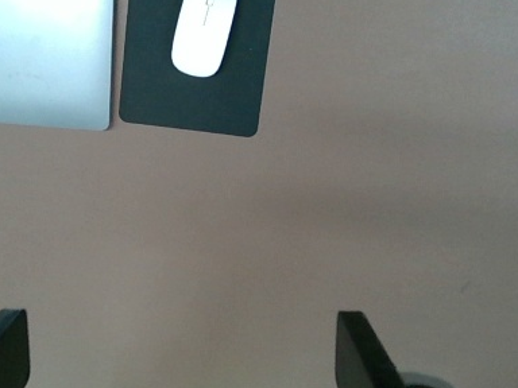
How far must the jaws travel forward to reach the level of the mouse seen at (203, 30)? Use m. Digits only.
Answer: 0.424
